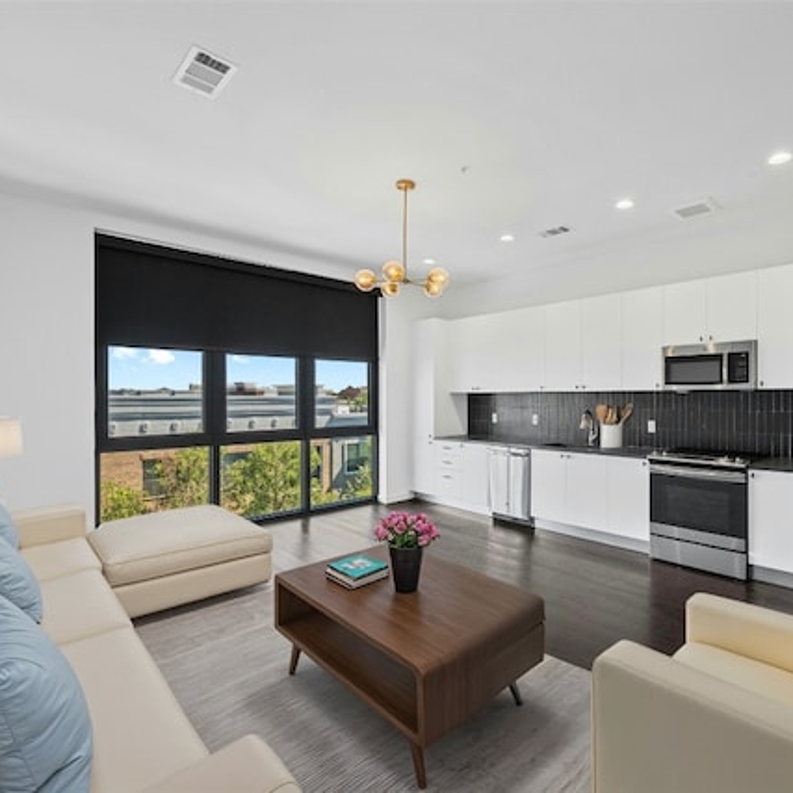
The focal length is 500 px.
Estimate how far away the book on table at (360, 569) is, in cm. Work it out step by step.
Edge pixels: (327, 578), (387, 563)
True size ≈ 32.1 cm
Apparent size = sqrt((387 - 327)^2 + (578 - 563)^2) = 62 px
Depth = focal length * true size / apparent size = 500 * 32.1 / 62 = 258.9 cm
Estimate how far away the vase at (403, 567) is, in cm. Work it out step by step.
Edge pixels: (405, 547), (405, 594)
True size ≈ 23.1 cm
Apparent size = 594 - 547 = 47 px
Depth = focal length * true size / apparent size = 500 * 23.1 / 47 = 245.7 cm
